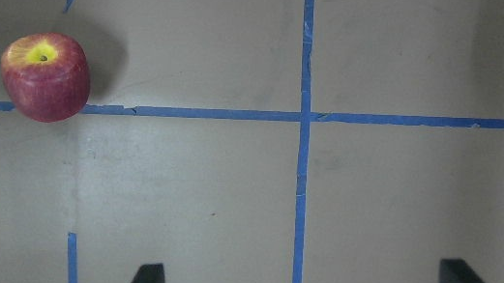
Q1. Vertical offset of the apple at column 45, row 73 w.r.t. gripper axis, end-effector frame. (in cm)
A1. It's 6.3 cm up.

Q2. Compute the distance along the gripper's forward axis from the finger tips to the apple at column 45, row 73. (in cm)
A2. 25.3 cm.

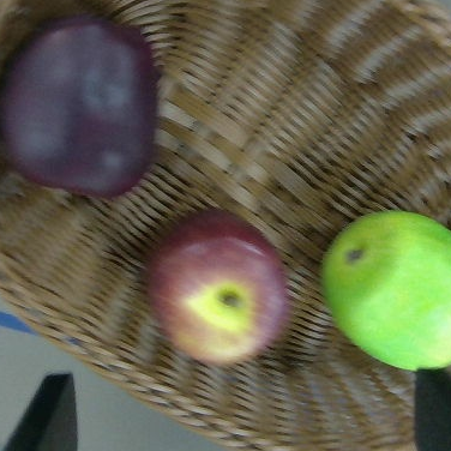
Q3. Compute the distance along the gripper's forward axis from the finger tips to the apple at column 217, row 295. (in cm)
A3. 12.0 cm.

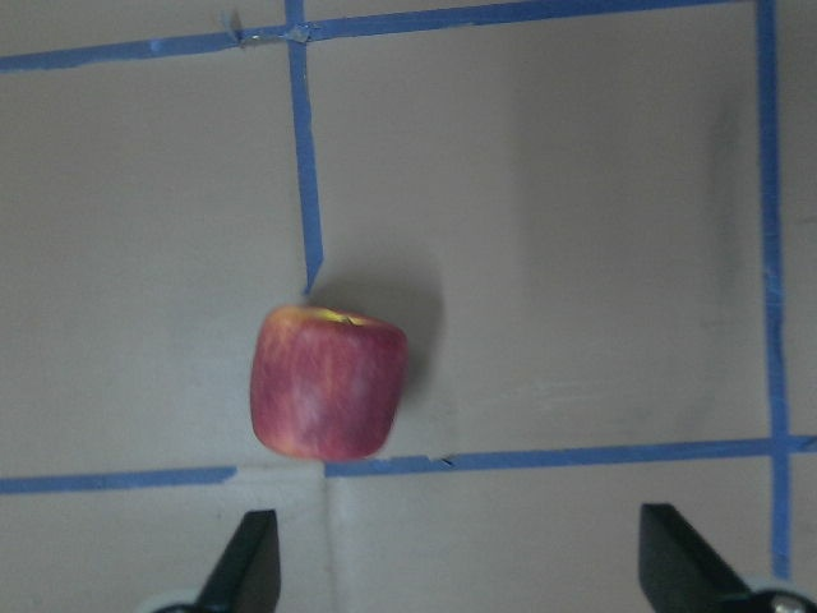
Q4. Compute the distance along the gripper's forward axis from the finger tips to the apple at column 327, row 377. (in cm)
A4. 12.7 cm.

